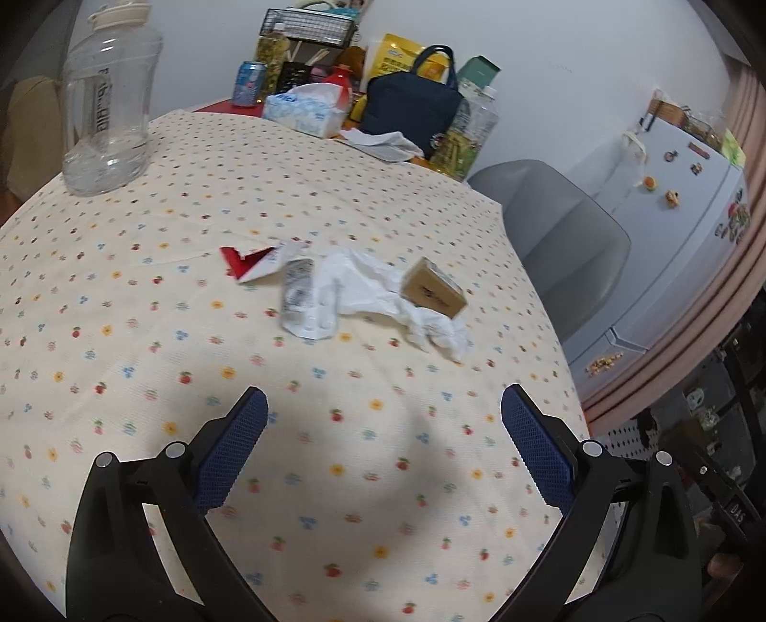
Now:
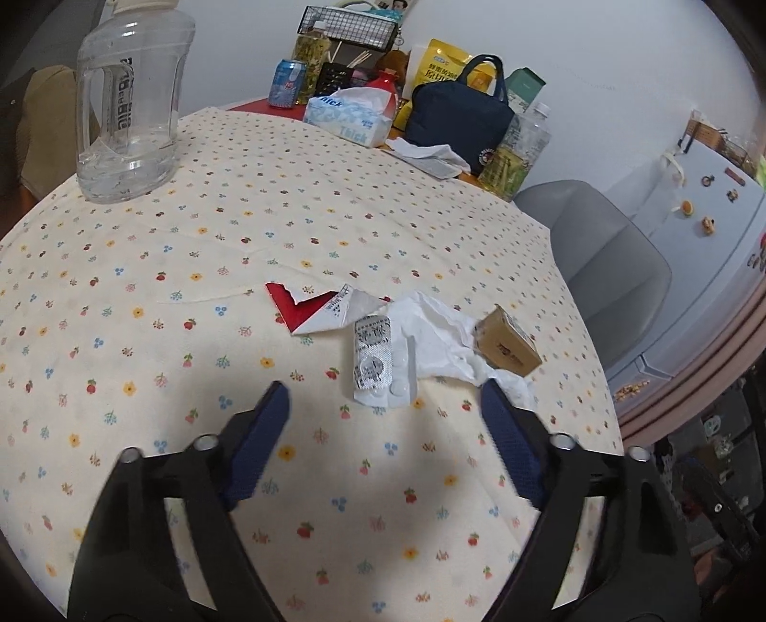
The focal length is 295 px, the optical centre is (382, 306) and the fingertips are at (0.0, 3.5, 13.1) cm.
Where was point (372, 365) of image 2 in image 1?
[295, 294]
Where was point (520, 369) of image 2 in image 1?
[445, 310]
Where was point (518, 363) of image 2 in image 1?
[443, 305]
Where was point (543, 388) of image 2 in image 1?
[479, 335]
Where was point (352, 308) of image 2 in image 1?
[285, 256]
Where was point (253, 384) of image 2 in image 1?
[205, 321]
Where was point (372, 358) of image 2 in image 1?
[296, 289]
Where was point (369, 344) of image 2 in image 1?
[295, 279]
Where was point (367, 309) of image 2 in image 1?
[296, 255]
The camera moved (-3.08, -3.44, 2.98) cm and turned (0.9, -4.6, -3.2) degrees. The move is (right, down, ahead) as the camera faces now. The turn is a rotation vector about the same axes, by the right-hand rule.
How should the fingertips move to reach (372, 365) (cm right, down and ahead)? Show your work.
Same point in image 1: (295, 294)
Lens distortion: small
With the camera's turn undone = (295, 294) rotated by (-0.9, 4.6, 3.2) degrees = (321, 295)
Disparity in y = 295 - 365 = -70 px
Pixels from centre = 295 - 306 = -11 px
Depth = (focal length × move down - pixels from centre × move ahead) / disparity = (295 × (-3.44) - (-11) × 2.98) / (-70) = (-1014.8 - (-32.78)) / (-70) = -982.02 / (-70) = 14.0 cm
Right of the camera = (x - centre x) × depth / focal length = (372 - 382) × 14.0 / 295 = -0.5 cm
Down from the camera = (y - centre y) × depth / focal length = (365 - 306) × 14.0 / 295 = 2.8 cm
Offset = (right, down, depth) - fingertips = (-0.5, 2.8, 14.0) - (0.0, 3.5, 13.1) = (-0.5, -0.7, 0.9) cm
Between the fingers? maybe
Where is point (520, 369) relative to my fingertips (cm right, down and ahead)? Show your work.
Same point in image 1: (445, 310)
Lens distortion: too large to triangulate
Depth ≈ 19.0 cm
Right of the camera ≈ 9.7 cm
Down from the camera ≈ 4.5 cm
Offset = (right, down, depth) - fingertips = (9.7, 4.5, 19.0) - (0.0, 3.5, 13.1) = (9.7, 1.0, 5.9) cm
Between the fingers? no
